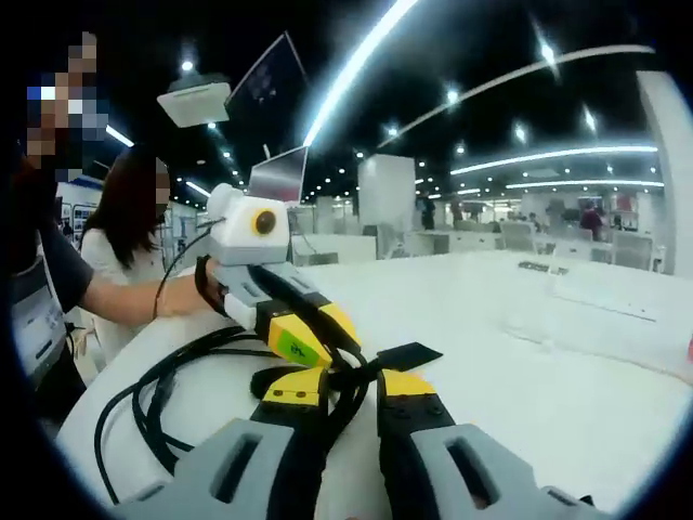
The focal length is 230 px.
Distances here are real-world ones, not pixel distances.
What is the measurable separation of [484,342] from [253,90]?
1.064 metres

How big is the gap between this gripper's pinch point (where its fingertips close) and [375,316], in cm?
13.9

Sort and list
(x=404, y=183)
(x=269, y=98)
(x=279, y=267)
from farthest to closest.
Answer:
(x=404, y=183), (x=269, y=98), (x=279, y=267)

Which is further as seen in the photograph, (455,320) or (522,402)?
(455,320)

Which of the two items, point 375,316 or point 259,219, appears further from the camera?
point 375,316

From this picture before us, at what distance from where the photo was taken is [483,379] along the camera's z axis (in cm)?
12.6

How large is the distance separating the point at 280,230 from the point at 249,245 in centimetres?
3.6

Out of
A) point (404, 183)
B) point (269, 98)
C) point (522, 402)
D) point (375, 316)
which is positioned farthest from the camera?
point (404, 183)

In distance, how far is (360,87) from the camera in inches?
97.40

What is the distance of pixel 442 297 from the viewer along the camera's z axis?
0.324 m

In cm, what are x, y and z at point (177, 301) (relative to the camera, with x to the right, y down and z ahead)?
(-26.4, 5.9, 24.8)

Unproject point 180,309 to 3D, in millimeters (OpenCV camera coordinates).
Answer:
(-261, 71, 251)

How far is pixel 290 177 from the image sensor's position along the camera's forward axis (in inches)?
30.38

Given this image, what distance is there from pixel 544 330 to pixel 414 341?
141 millimetres

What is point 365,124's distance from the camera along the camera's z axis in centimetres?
350.1

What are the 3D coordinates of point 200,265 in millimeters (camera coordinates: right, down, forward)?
(-171, 6, 203)

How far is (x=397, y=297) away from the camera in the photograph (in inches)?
13.27

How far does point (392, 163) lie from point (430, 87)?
7.340ft

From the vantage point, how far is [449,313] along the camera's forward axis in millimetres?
257

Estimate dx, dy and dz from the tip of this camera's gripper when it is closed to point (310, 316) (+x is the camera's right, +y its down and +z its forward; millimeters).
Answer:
(-52, -10, 51)

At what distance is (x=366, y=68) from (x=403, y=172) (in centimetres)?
273.4

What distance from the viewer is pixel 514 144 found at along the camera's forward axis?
3.376 m

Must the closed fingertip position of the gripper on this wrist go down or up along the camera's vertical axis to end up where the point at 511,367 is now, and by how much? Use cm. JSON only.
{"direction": "down", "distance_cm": 2.5}

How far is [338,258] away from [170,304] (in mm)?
1927

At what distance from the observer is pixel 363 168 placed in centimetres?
474.3

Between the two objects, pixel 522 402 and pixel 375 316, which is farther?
pixel 375 316

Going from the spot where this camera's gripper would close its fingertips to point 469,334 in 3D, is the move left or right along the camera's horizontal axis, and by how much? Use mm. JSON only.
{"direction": "right", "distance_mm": 95}
